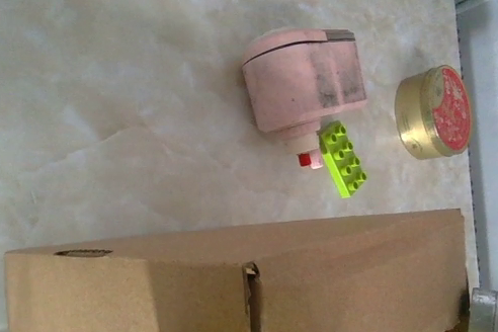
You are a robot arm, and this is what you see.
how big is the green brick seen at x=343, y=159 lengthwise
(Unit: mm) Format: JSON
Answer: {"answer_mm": 65}
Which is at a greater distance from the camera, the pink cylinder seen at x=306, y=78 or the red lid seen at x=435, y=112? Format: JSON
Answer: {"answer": "red lid"}
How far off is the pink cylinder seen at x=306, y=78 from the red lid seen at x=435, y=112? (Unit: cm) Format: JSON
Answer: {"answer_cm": 21.4}
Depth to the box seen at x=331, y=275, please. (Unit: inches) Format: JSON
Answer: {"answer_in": 3.9}
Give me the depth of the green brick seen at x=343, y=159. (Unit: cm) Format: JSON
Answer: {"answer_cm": 35.6}
